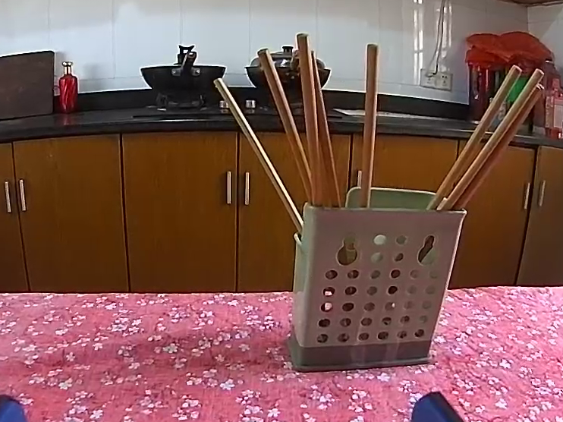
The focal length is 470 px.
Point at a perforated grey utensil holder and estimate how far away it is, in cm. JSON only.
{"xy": [373, 271], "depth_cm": 34.9}
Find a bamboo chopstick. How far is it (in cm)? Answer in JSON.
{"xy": [238, 117], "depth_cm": 37.5}
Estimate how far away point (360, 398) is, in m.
0.337
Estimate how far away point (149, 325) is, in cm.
44.4
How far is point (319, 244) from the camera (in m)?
0.334
